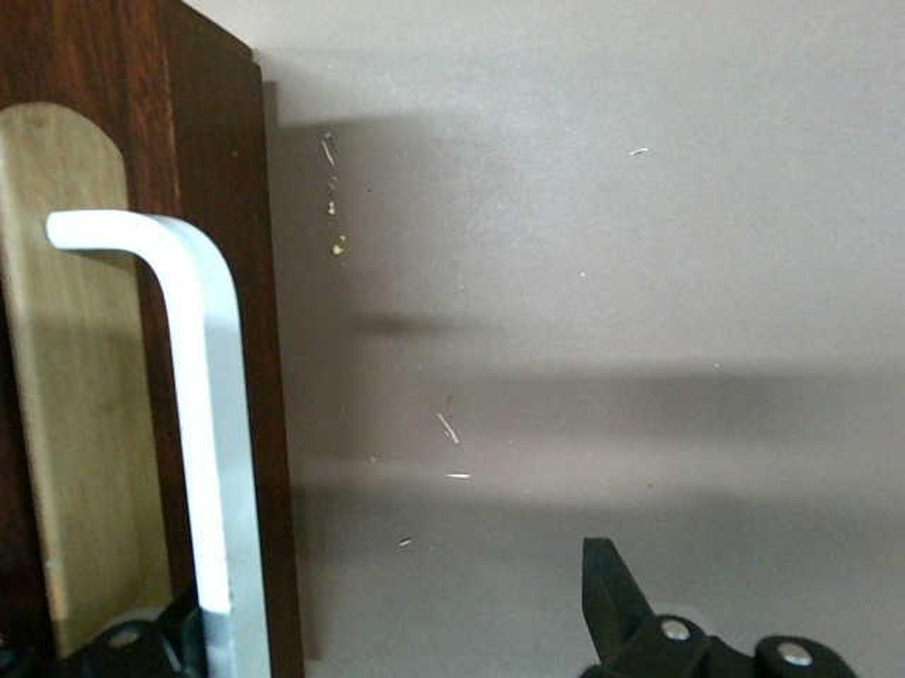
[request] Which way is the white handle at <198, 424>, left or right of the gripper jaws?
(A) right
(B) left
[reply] (B)
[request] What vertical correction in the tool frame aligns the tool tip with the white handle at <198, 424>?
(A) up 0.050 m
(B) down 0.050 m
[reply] (A)
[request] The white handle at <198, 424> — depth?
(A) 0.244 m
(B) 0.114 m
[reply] (B)
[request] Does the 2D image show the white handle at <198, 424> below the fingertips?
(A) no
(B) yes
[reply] (A)
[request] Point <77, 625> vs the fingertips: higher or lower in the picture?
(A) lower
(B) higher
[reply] (A)
